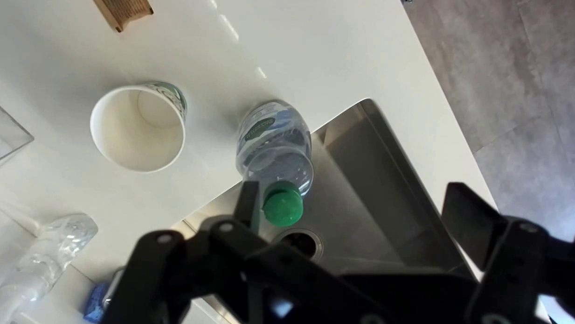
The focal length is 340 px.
**Question:** Tell me the distance from the viewpoint to the lid @ (x=282, y=207). A rough figure will do. Say it as you would aloud.
**Answer:** twenty-five centimetres

**Question:** Taking depth into account, what's the distance between the lid @ (x=282, y=207) and the spot at pixel (x=106, y=116)? A rough figure will do. Say it as you would aloud.
**Answer:** twenty-two centimetres

**Question:** If I'm looking through this camera, how far away is the bottle @ (x=273, y=128)? A rough figure will do. Say it as you would aloud.
**Answer:** thirty-four centimetres

